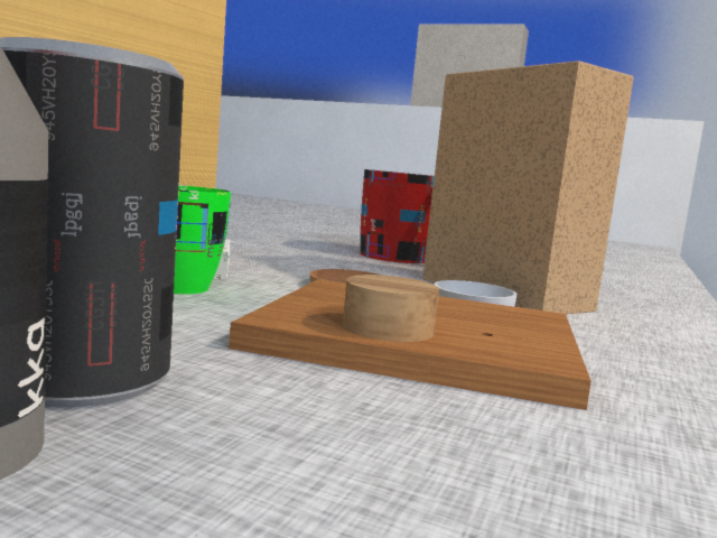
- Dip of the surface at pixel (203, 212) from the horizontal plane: 88 degrees
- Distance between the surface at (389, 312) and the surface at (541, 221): 19.7 cm
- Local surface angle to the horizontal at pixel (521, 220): 90 degrees
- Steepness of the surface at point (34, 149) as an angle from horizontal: 90 degrees
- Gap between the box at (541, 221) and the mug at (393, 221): 3.4 cm
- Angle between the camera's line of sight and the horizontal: 9 degrees
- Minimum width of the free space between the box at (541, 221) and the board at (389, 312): 4.6 cm
